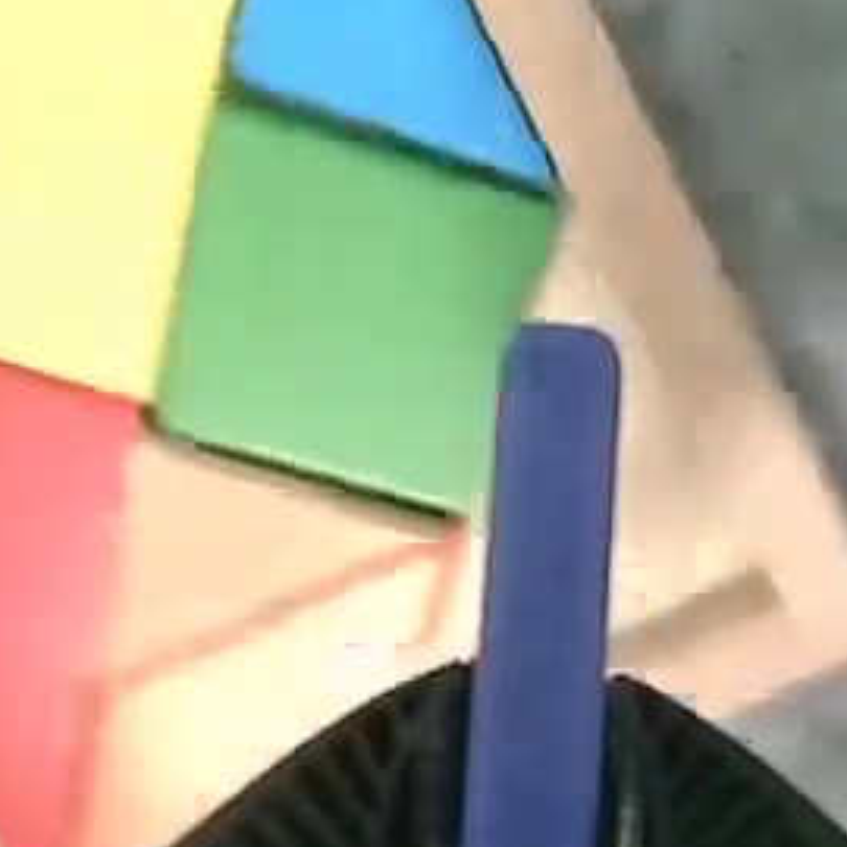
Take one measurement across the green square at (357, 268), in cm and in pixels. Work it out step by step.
Physical size ≈ 3.8 cm
Opposite edges: (302, 469), (391, 145)
Size in the image = √((391 − 302)² + (469 − 145)²) = 336 px
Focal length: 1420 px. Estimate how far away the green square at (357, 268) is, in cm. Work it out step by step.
Depth = focal length × physical size / size in the image = 1420 × 3.8 / 336 = 16.1 cm
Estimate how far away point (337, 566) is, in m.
0.166
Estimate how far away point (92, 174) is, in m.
0.151
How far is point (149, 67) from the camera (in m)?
0.147
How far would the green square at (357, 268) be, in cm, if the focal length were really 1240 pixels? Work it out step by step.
Depth = focal length × physical size / size in the image = 1240 × 3.8 / 336 = 14.0 cm
